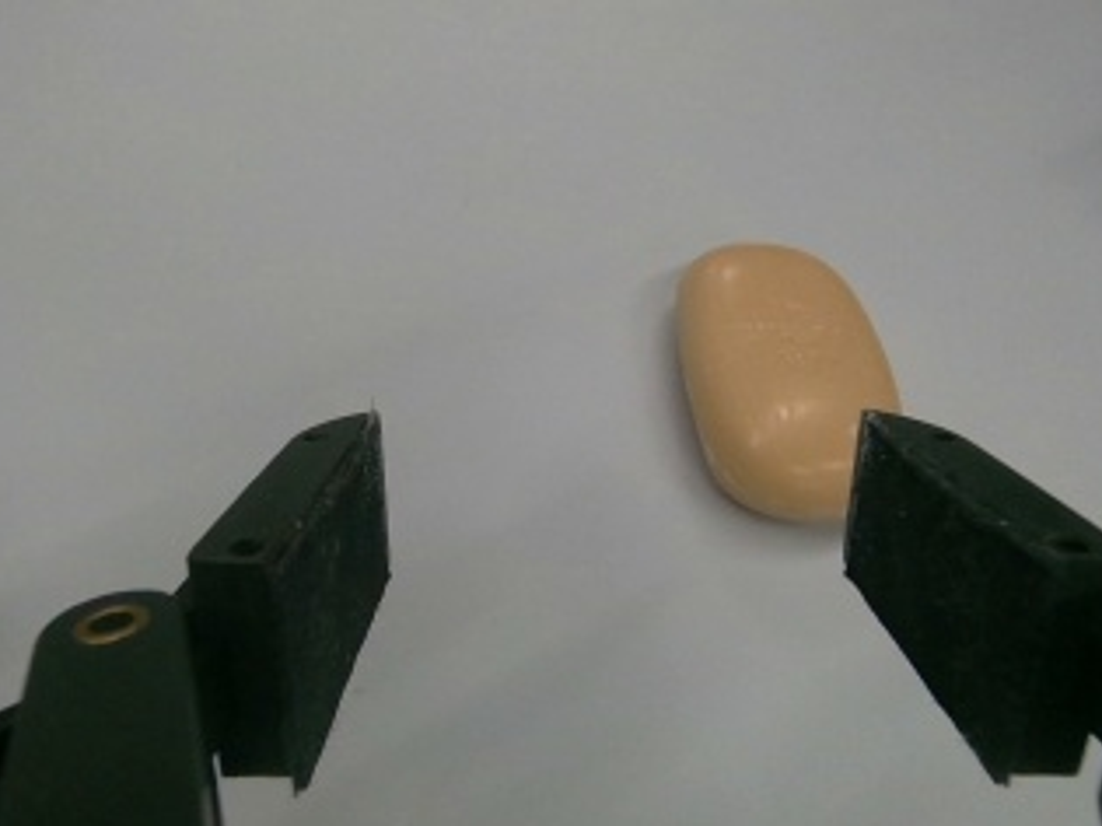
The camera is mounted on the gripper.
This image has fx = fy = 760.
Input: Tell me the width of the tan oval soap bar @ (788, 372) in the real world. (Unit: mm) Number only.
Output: 55
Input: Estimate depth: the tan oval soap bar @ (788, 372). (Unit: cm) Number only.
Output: 19.9
